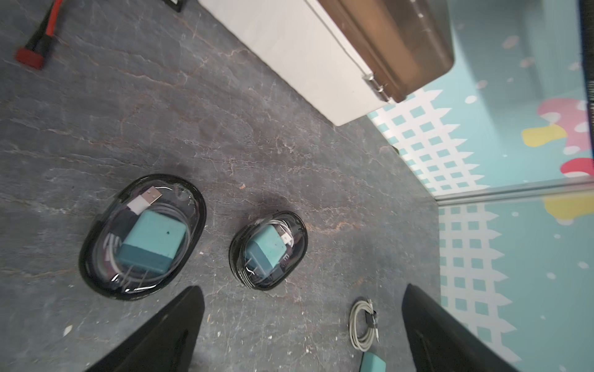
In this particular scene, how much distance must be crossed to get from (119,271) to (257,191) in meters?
0.17

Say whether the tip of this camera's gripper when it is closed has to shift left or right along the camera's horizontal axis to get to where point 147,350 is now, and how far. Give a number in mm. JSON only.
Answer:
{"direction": "left", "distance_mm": 47}

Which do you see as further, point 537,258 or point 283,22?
point 537,258

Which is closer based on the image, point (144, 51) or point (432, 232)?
point (144, 51)

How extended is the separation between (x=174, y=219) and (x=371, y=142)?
18.76 inches

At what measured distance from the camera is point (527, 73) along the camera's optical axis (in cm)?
41.6

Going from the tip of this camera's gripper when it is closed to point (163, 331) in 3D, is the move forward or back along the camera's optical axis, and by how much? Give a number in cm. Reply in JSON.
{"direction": "back", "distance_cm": 2.5}

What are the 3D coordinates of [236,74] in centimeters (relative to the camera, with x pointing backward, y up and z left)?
(-31.3, 15.0, 9.5)

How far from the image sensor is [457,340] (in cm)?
6.4

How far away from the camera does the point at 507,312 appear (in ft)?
1.86

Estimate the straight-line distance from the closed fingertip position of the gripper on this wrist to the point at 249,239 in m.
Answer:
0.16

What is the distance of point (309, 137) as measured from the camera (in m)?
0.39

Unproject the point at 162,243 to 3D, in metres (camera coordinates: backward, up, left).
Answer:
(-0.189, -0.054, 0.125)

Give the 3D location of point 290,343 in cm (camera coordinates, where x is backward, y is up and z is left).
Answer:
(-28.9, -21.2, 1.3)

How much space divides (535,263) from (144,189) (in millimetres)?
907

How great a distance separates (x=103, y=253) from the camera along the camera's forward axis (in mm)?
165

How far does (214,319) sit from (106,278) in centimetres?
11.8

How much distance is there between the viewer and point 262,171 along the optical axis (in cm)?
31.1

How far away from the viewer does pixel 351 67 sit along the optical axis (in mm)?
304

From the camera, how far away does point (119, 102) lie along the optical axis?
215 millimetres

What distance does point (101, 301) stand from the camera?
181 mm

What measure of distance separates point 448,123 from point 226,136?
57.4 cm

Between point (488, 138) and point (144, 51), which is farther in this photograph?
point (488, 138)

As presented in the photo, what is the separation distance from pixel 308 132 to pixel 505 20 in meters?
0.39

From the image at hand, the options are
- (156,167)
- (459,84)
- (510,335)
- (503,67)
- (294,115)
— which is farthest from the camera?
(510,335)

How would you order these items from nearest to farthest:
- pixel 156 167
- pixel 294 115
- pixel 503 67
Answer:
pixel 156 167, pixel 294 115, pixel 503 67

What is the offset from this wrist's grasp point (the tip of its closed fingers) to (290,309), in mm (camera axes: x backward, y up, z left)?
(-203, -123, 14)
